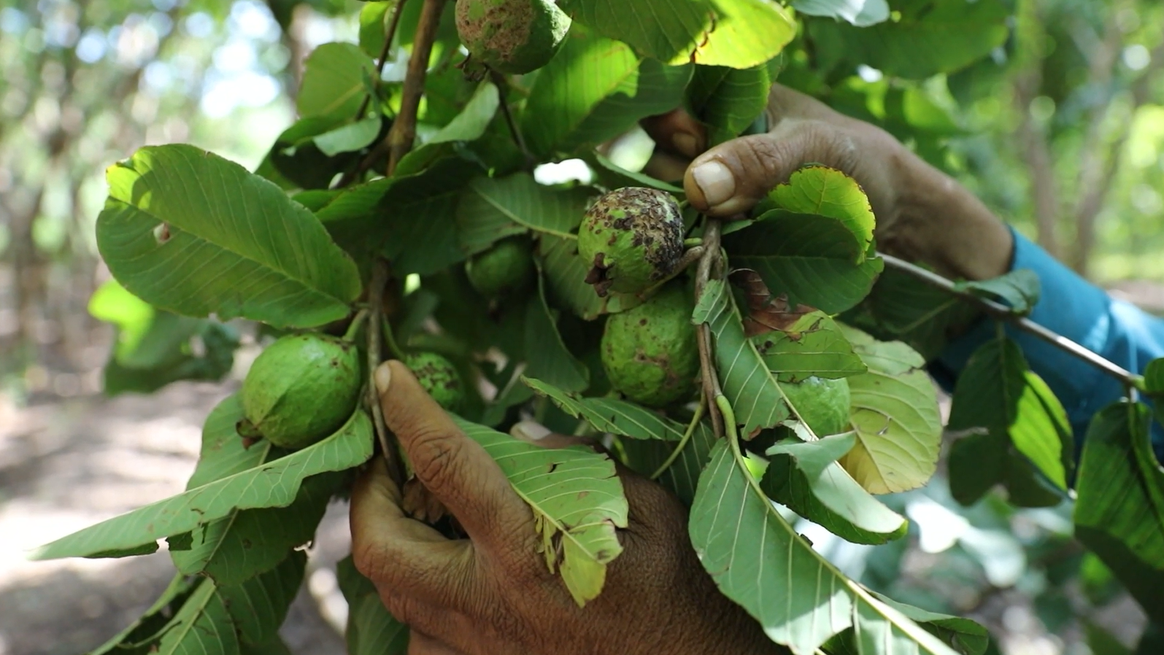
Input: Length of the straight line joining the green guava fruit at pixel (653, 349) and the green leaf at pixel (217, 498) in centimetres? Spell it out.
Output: fourteen centimetres
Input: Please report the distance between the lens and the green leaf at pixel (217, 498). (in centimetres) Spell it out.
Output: thirty-two centimetres
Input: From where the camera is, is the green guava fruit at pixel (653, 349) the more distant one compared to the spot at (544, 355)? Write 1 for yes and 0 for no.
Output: 0
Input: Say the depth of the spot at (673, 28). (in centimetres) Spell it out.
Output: thirty-two centimetres
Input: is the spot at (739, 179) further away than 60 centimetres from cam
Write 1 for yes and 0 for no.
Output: 0
